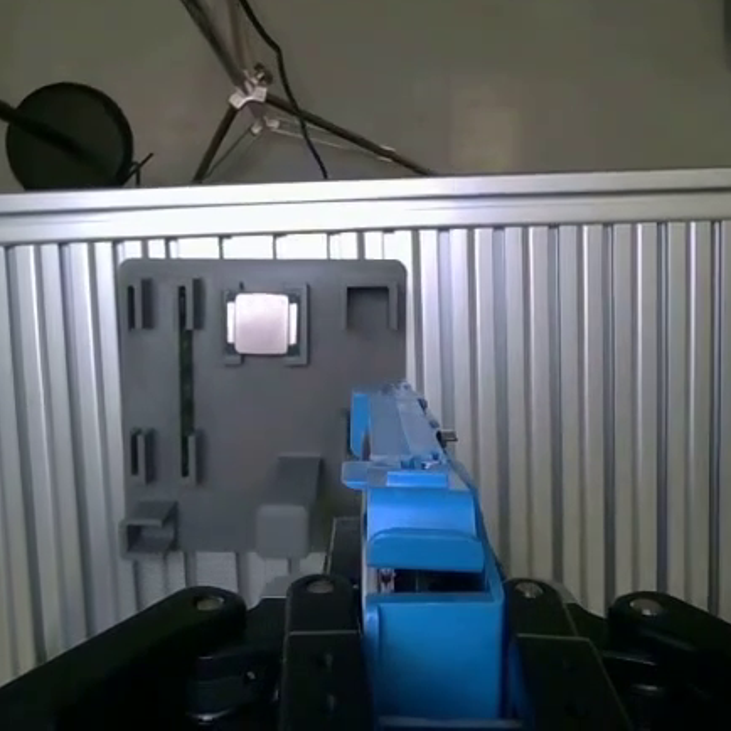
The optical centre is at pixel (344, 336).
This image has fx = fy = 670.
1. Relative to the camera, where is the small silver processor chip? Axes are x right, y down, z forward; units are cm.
-5.9, -1.0, 47.2
